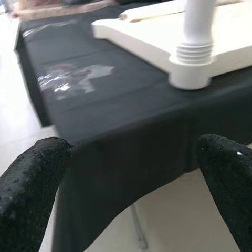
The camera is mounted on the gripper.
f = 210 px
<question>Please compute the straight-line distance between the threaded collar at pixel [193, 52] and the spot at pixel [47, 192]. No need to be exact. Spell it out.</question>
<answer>twenty-five centimetres</answer>
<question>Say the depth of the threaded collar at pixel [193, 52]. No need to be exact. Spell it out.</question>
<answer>twenty-seven centimetres</answer>
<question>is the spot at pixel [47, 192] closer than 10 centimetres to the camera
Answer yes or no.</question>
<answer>yes</answer>
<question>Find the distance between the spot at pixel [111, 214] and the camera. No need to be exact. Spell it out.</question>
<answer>twenty-seven centimetres</answer>
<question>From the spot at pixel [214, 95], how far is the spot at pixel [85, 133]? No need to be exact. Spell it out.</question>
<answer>eighteen centimetres</answer>
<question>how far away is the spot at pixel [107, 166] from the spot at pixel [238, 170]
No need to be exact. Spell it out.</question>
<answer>nineteen centimetres</answer>
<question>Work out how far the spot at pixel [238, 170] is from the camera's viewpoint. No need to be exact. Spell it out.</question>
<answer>seven centimetres</answer>
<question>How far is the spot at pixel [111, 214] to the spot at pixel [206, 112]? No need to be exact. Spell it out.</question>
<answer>eighteen centimetres</answer>
